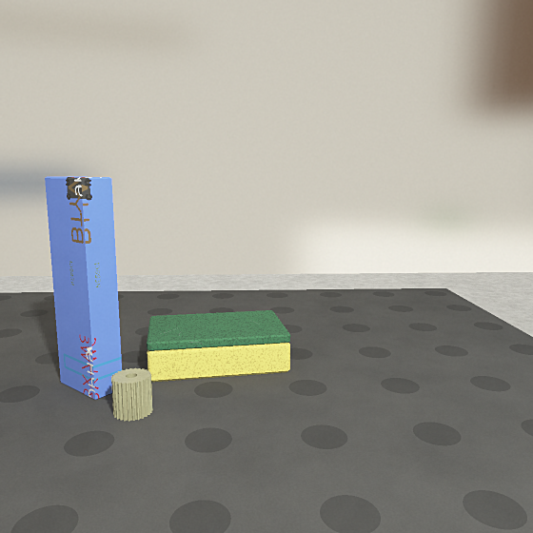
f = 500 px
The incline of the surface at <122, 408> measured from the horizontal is 89°.
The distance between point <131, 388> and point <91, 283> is 6cm.
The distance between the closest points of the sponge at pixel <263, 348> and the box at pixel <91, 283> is 2cm.
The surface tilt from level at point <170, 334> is 0°.
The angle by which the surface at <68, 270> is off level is 90°.
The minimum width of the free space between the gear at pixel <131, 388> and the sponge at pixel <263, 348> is 3cm.
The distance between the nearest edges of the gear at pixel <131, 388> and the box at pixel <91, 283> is 2cm.
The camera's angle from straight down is 79°.
